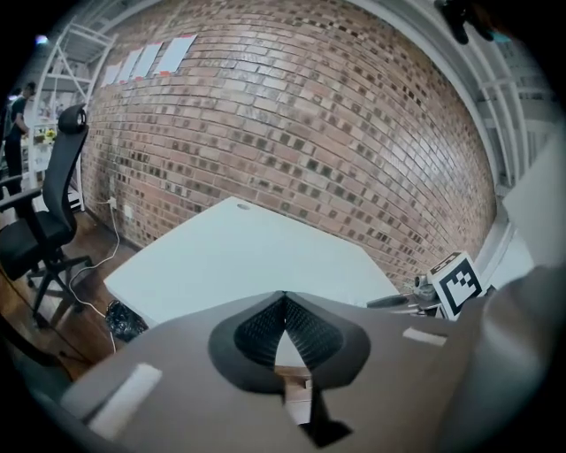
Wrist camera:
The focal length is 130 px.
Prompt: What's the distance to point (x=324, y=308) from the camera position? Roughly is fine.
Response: ~8 cm.

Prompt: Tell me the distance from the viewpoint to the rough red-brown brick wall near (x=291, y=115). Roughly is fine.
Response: ~50 cm.

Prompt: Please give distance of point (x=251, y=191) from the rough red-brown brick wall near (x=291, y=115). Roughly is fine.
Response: ~41 cm.

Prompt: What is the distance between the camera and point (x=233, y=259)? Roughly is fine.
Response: ~28 cm.

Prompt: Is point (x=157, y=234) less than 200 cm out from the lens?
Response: Yep.

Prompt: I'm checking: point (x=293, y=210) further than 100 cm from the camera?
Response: Nope.

